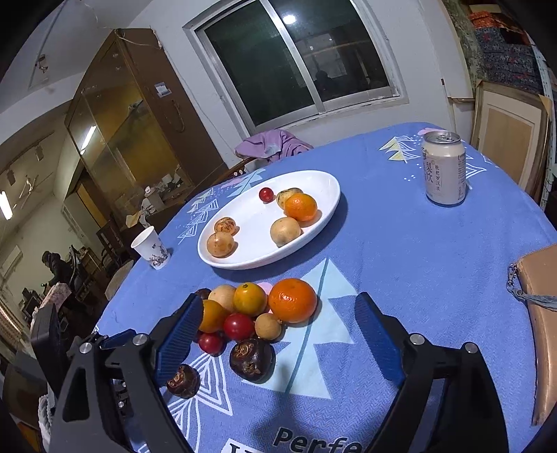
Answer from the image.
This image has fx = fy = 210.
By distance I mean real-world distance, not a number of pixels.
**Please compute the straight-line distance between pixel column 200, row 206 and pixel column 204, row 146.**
Somewhere around 96.7 centimeters.

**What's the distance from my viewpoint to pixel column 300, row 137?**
Its depth is about 133.1 centimeters.

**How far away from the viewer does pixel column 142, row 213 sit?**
It's about 137.3 centimeters away.

